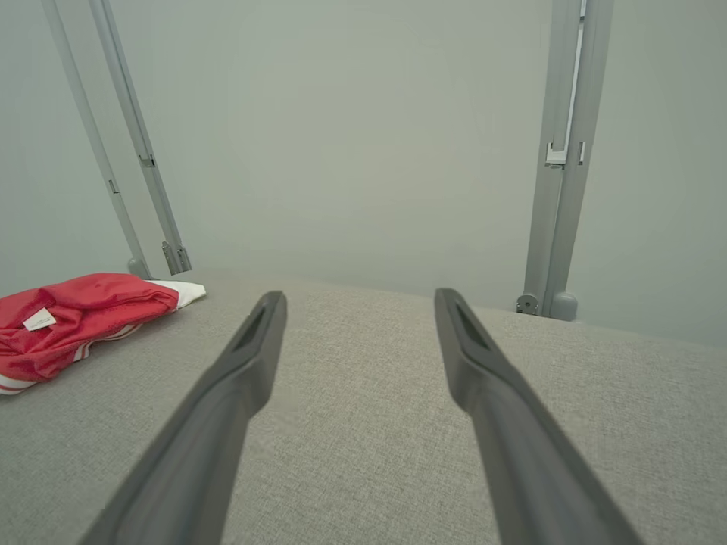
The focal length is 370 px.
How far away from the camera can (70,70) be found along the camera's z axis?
2.651 ft

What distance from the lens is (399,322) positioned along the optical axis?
0.41m

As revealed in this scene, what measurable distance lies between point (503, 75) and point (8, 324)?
714mm

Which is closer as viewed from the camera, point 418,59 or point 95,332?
point 95,332

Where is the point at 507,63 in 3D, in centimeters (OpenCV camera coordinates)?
(21.2, -30.8, 55.5)

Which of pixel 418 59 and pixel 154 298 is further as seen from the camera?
pixel 418 59

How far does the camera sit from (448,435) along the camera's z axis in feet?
0.87

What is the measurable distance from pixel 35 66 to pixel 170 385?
87.1 cm

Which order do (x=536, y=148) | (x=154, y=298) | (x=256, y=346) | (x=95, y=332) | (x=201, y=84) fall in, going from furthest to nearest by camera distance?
(x=201, y=84) → (x=536, y=148) → (x=154, y=298) → (x=95, y=332) → (x=256, y=346)

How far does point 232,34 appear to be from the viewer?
735mm

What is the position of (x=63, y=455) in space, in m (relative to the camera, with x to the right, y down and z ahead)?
(-0.239, 0.146, 0.280)

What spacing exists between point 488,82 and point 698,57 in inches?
10.10

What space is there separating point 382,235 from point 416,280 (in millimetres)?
116

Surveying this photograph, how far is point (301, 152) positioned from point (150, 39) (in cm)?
47.4

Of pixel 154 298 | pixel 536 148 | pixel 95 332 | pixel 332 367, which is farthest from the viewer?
pixel 536 148

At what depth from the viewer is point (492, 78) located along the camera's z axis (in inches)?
22.52

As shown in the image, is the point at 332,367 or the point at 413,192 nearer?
the point at 332,367

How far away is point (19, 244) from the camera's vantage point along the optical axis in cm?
77.2

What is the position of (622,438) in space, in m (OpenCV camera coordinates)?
(0.174, 0.112, 0.255)

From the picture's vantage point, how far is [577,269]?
0.64 m

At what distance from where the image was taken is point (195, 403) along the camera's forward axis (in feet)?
0.23

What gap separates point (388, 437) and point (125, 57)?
1099 millimetres

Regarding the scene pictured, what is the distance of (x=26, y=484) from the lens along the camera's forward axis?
26.1 cm
